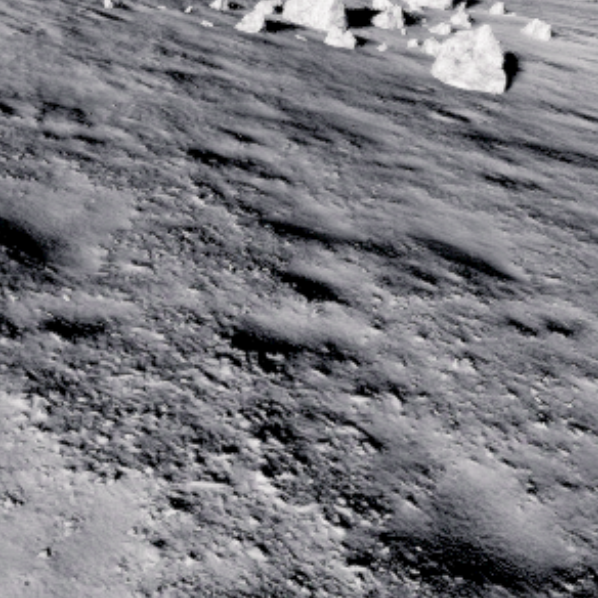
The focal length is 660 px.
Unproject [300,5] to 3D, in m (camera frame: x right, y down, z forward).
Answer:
(0.14, -7.96, 18.77)

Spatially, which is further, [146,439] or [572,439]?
[572,439]

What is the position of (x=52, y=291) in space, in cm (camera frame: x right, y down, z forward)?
(-183, -3, 516)

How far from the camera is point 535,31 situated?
23203mm

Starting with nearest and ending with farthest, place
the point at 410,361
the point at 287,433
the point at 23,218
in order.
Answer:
1. the point at 287,433
2. the point at 410,361
3. the point at 23,218

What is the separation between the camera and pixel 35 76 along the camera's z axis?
401 inches

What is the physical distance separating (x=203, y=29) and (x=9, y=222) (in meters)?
11.1

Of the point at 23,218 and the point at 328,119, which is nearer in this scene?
the point at 23,218

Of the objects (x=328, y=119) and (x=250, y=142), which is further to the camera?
(x=328, y=119)

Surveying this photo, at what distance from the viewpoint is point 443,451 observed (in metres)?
4.10

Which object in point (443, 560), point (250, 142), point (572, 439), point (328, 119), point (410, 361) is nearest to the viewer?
point (443, 560)

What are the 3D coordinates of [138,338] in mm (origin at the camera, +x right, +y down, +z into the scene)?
(-1113, 304, 4767)

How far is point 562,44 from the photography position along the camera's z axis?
22.6 meters

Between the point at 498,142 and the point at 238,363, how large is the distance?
8136 mm

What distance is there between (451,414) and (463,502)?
84cm

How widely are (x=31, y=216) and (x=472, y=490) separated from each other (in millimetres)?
4588

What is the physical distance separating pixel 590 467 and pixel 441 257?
10.1ft

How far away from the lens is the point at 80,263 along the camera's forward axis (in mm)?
5603

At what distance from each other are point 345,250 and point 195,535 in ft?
12.4

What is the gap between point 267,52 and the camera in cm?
1471

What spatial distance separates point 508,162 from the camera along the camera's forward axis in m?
10.2

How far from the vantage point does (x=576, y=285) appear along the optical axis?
662cm

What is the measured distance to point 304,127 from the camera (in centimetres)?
1012
